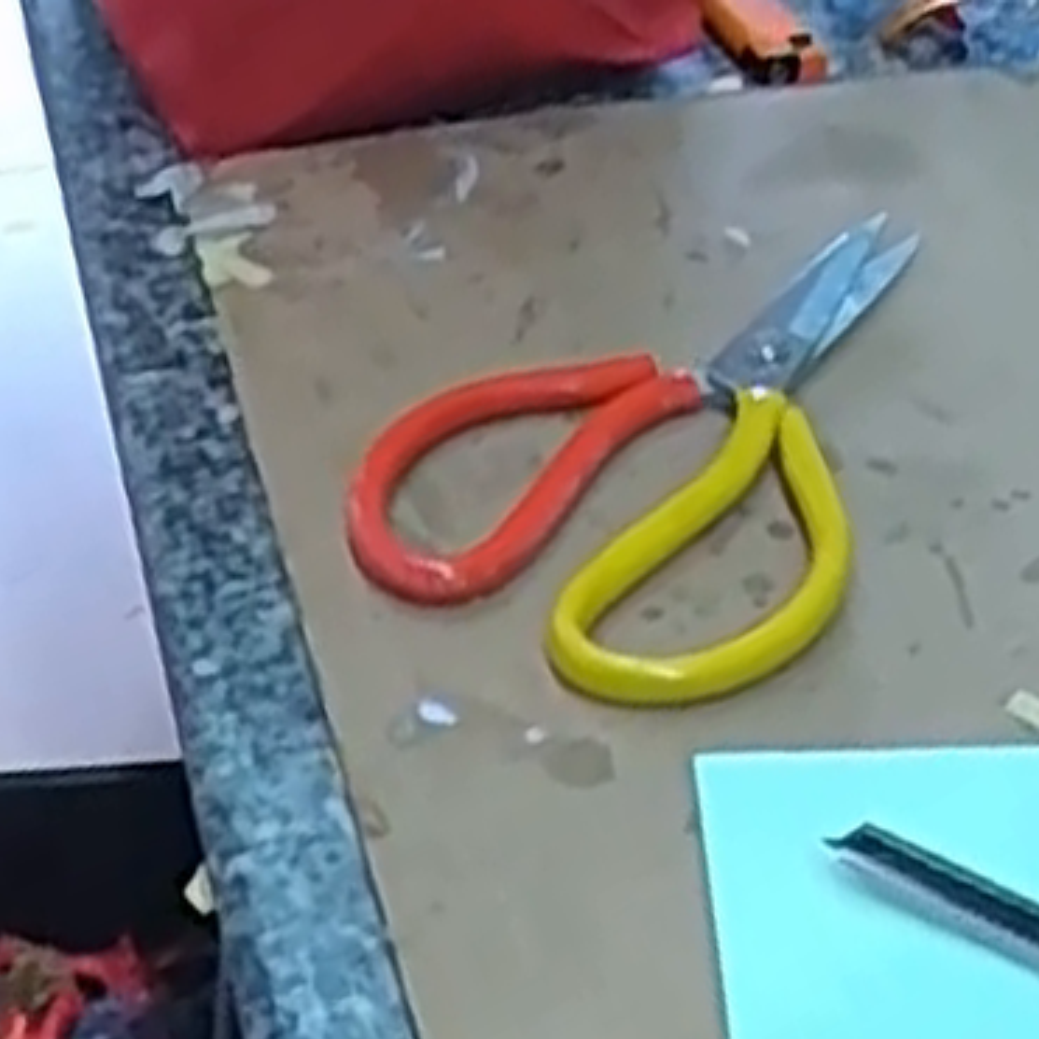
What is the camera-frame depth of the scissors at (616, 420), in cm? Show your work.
Edges: (346, 489), (910, 259)
Physical size across the view ≈ 14.7 cm
Apparent size = √((910 − 346)² + (489 − 259)²) = 609 px
Focal length ≈ 1980 px
Distance from the camera = focal length × physical size / apparent size = 1980 × 14.7 / 609 = 47.8 cm
